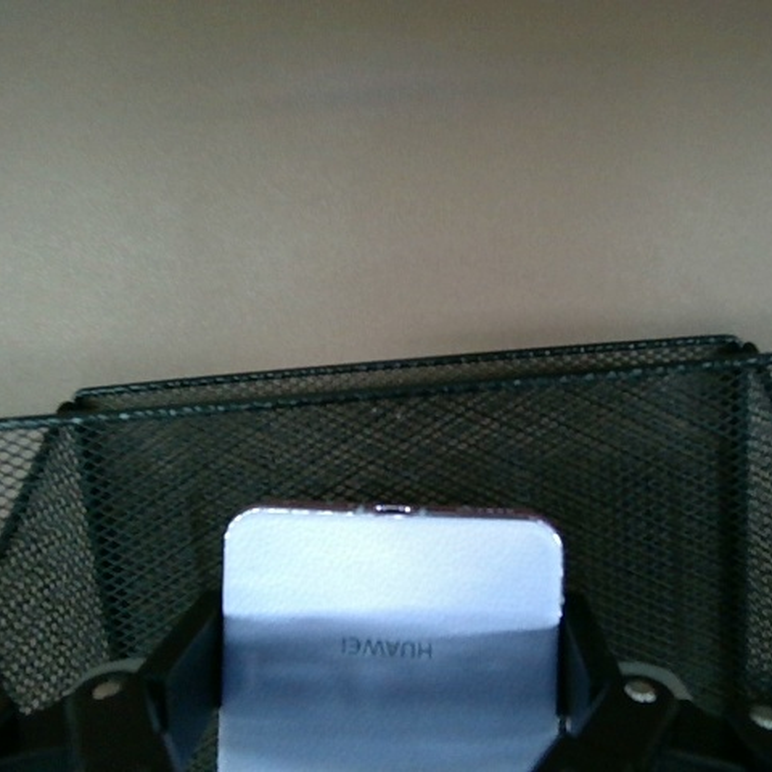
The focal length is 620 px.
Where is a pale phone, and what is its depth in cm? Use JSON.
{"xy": [391, 628], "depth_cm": 13.4}
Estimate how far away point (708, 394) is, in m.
0.224
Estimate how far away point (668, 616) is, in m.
0.234
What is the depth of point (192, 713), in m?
0.125
